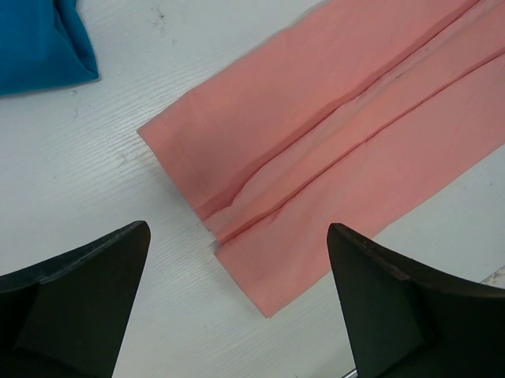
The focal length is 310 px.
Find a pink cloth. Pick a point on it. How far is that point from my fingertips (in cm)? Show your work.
Where the fingertips would meet: pixel (237, 229), depth ≈ 14.9 cm
Pink cloth: pixel (285, 147), depth ≈ 29.6 cm
Forward = object depth - fingertip depth = 29.6 - 14.9 = 14.7 cm
Right of the fingertips ≈ 4.0 cm
Down from the fingertips ≈ -6.1 cm
Total distance = √(forward² + right² + down²) = √(14.7² + 4.0² + (-6.1)²) = 16.4 cm
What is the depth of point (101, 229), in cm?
27.3
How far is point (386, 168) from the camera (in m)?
0.319
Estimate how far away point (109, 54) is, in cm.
25.4
